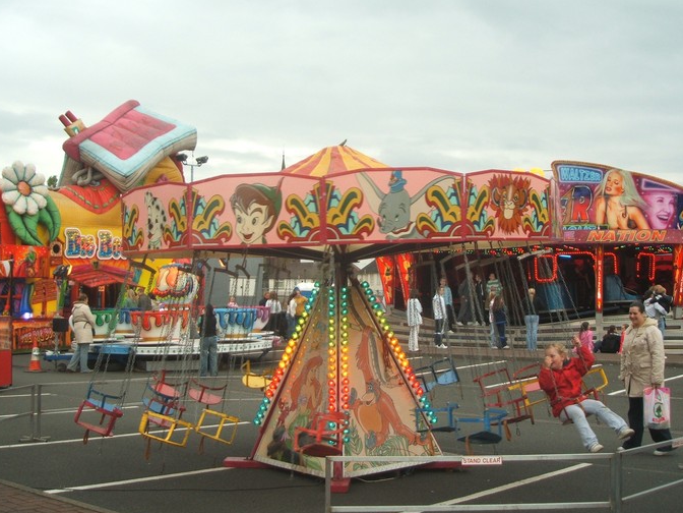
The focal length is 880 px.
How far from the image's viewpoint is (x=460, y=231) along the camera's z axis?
8261 millimetres

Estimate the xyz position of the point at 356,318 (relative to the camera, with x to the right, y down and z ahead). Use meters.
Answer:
(0.16, 0.67, 9.66)

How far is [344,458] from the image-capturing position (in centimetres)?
602

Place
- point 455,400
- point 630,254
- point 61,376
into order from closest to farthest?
point 455,400 < point 61,376 < point 630,254

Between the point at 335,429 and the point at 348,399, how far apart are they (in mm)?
363

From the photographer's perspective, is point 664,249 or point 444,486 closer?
point 444,486

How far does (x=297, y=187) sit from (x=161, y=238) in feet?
5.74

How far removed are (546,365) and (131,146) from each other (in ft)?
81.2

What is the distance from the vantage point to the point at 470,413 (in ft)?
44.7

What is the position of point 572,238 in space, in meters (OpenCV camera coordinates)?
(6.12, -0.47, 23.45)

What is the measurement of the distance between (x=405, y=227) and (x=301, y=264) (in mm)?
5673

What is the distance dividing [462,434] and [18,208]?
1884 cm

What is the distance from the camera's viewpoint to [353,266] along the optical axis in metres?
10.1

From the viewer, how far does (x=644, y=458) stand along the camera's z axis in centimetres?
1004

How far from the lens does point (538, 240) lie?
30.9ft

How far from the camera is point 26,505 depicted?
7.69 metres

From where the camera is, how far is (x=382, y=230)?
320 inches

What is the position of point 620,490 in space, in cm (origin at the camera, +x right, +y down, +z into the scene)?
(198, 166, 630)

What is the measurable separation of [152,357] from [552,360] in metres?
14.0

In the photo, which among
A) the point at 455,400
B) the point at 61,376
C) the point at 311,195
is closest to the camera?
the point at 311,195

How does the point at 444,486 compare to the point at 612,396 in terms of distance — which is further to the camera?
the point at 612,396

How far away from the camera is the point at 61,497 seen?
803 centimetres

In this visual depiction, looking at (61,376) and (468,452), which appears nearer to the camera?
(468,452)
